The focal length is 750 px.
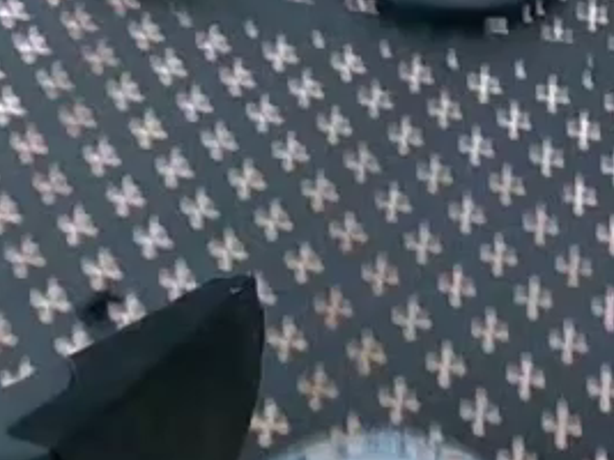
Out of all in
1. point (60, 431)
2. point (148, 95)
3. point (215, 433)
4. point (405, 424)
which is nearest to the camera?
point (60, 431)

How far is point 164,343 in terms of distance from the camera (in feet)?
0.271

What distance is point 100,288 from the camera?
0.161 meters

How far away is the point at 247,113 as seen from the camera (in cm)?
17.1

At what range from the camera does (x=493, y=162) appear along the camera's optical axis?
161 millimetres

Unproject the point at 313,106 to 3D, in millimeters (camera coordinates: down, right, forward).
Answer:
(-28, 2, 170)

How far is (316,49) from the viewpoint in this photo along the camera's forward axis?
17.5 cm

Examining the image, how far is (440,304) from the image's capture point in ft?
0.501

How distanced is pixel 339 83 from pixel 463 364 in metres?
0.069

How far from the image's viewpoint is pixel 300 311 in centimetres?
15.5

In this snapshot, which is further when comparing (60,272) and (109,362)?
(60,272)

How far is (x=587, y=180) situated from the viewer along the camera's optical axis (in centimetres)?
15.7

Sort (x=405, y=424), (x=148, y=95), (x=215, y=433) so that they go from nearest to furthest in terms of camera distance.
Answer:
(x=215, y=433) < (x=405, y=424) < (x=148, y=95)

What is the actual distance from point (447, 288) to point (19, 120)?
0.331 ft

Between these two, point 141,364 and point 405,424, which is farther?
point 405,424

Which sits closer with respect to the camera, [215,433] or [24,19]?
[215,433]

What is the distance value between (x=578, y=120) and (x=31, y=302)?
4.81 inches

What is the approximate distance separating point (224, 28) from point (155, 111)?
2.6cm

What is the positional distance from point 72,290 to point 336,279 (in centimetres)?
5.3

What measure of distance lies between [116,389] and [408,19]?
0.418ft

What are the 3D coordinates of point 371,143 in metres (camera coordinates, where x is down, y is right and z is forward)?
(-0.019, 0.015, 0.166)

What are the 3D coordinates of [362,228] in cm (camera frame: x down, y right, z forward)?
(0.0, 1.2, 16.0)

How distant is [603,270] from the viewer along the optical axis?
15.0 centimetres
